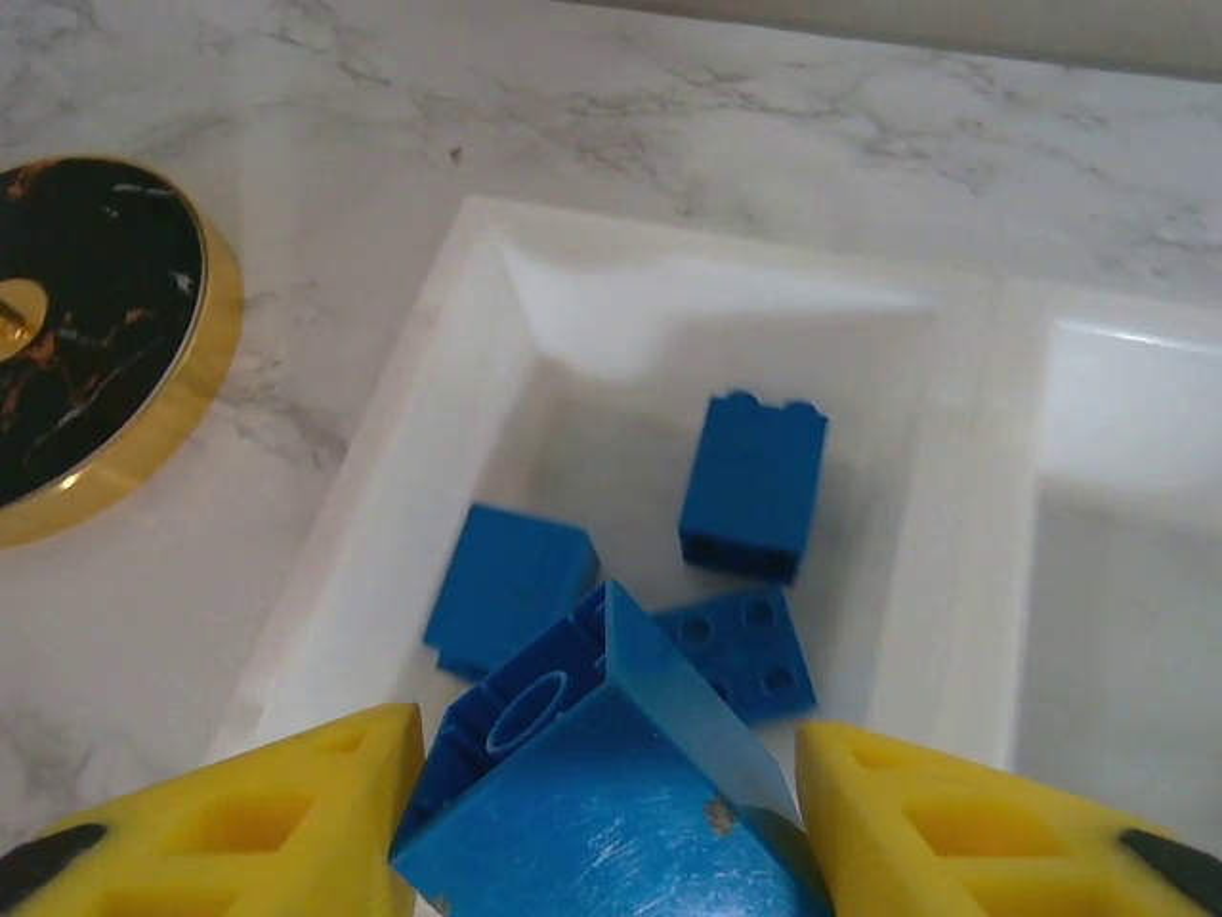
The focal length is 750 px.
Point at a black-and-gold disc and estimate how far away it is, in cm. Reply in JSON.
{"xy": [121, 287], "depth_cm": 25.9}
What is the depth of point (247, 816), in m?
0.07
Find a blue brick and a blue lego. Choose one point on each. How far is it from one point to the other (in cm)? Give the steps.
Blue brick: pixel (739, 640), depth ~ 18.3 cm
Blue lego: pixel (749, 505), depth ~ 18.6 cm
Offset across the image ~ 3.3 cm
Depth offset = 18.6 - 18.3 = 0.3 cm
Distance = sqrt(offset across the image**2 + depth offset**2) = sqrt(3.3**2 + 0.3**2) = 3.3 cm
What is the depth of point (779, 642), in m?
0.18
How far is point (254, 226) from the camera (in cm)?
29.1
